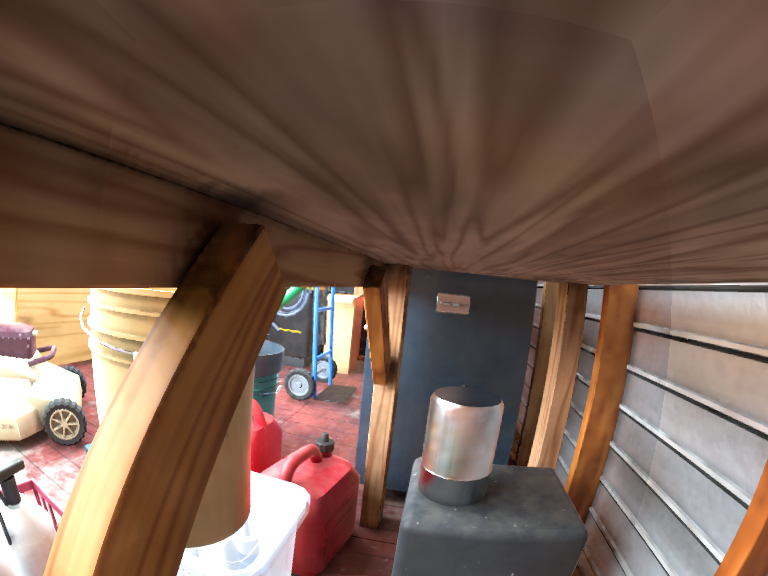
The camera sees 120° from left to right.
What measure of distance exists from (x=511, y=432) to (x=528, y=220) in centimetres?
101.5

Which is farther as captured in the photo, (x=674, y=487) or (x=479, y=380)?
(x=479, y=380)

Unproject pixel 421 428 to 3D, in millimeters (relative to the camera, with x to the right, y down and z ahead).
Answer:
(118, 443, 1093)

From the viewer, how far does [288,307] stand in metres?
2.783

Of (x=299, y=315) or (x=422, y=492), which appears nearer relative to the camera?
(x=422, y=492)

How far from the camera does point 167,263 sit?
7.70 inches

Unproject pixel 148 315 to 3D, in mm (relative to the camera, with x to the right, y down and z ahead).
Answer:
(-279, 33, 372)

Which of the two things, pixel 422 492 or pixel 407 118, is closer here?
pixel 407 118

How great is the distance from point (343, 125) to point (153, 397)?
0.151 meters

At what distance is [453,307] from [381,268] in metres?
0.403

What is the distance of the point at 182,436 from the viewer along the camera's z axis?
0.532 feet

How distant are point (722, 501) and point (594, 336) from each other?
0.732m

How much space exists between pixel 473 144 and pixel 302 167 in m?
0.081

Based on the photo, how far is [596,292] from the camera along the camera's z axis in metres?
1.044

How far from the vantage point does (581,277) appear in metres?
0.649

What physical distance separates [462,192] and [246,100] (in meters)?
0.115

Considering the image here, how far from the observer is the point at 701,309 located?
1.639ft

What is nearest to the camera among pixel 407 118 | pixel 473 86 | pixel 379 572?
pixel 473 86

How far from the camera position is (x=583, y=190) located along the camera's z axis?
0.449 ft

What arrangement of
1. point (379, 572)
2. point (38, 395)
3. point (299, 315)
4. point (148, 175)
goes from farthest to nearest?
point (299, 315), point (38, 395), point (379, 572), point (148, 175)

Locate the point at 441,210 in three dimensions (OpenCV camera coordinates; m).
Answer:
(0.036, -0.048, 0.224)

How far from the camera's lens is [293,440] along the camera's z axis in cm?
155.4

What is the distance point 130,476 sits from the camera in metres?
0.122
